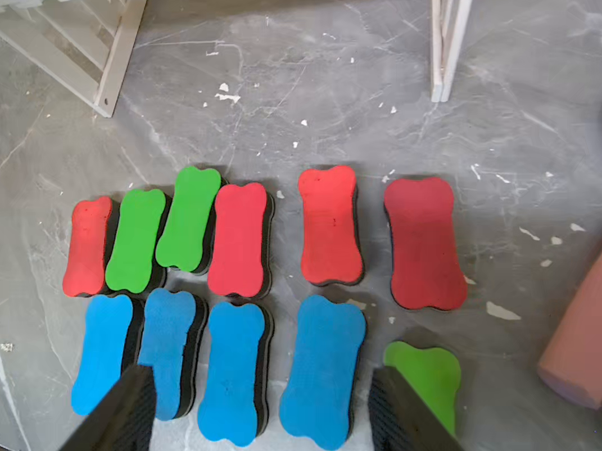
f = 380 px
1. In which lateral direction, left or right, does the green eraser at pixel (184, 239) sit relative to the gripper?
left
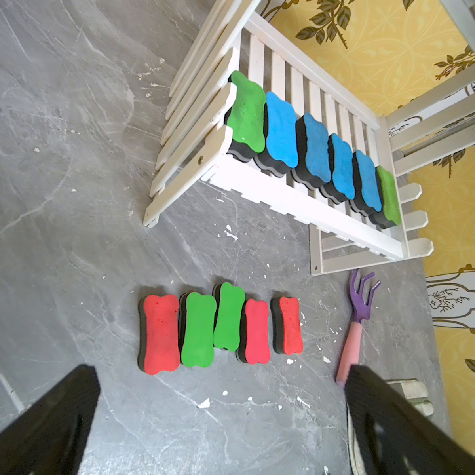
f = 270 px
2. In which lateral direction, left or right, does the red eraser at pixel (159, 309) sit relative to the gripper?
left
